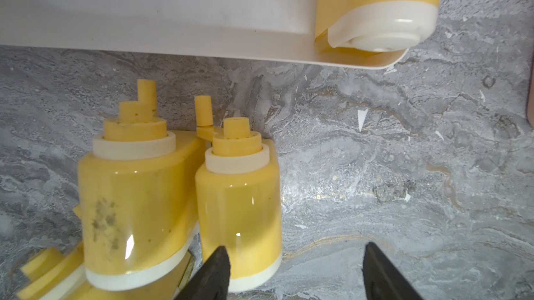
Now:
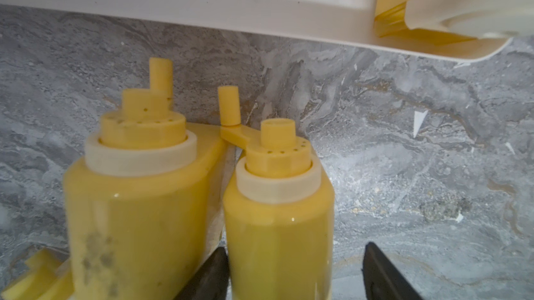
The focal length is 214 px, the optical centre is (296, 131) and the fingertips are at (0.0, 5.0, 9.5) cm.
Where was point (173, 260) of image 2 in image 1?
[159, 222]
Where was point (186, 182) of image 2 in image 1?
[167, 164]
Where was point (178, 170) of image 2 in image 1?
[161, 157]
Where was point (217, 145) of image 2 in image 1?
[194, 143]
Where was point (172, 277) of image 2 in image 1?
[159, 236]
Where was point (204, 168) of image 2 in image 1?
[182, 157]
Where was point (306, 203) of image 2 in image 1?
[256, 173]
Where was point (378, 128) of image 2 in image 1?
[329, 126]
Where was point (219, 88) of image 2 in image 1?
[195, 98]
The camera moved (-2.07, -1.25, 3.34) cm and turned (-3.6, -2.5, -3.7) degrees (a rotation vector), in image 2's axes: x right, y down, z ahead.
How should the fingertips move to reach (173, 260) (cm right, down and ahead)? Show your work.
Same point in image 1: (159, 222)
Lens distortion: small
With the camera's turn undone = (159, 222) rotated by (3.6, 2.5, 3.7) degrees = (170, 196)
Parallax in y = 196 - 260 = -64 px
Pixels from centre = 196 - 131 = 65 px
Depth = (focal length * move down - pixels from centre * move ahead) / parallax = (214 * (-1.25) - 65 * 3.34) / (-64) = (-267.5 - 217.1) / (-64) = -484.6 / (-64) = 7.6 cm
Right of the camera: about -4.3 cm
Down from the camera: about 4.3 cm
Offset = (right, down, depth) - fingertips = (-4.3, 4.3, 7.6) - (0.0, 5.0, 9.5) = (-4.3, -0.7, -1.9) cm
Between the fingers? maybe
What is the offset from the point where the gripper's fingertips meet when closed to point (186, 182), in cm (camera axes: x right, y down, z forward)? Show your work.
Same point in image 1: (167, 164)
Lens distortion: small
With the camera's turn undone = (167, 164) rotated by (3.6, 2.5, 3.7) degrees = (179, 142)
Parallax in y = 142 - 182 = -40 px
Pixels from centre = 142 - 131 = 11 px
Depth = (focal length * move down - pixels from centre * move ahead) / parallax = (214 * (-1.25) - 11 * 3.34) / (-40) = (-267.5 - 36.74) / (-40) = -304.24 / (-40) = 7.6 cm
Right of the camera = (x - centre x) * depth / focal length = (186 - 296) * 7.6 / 214 = -3.9 cm
Down from the camera = (y - centre y) * depth / focal length = (182 - 131) * 7.6 / 214 = 1.8 cm
Offset = (right, down, depth) - fingertips = (-3.9, 1.8, 7.6) - (0.0, 5.0, 9.5) = (-3.9, -3.2, -1.9) cm
Between the fingers? no
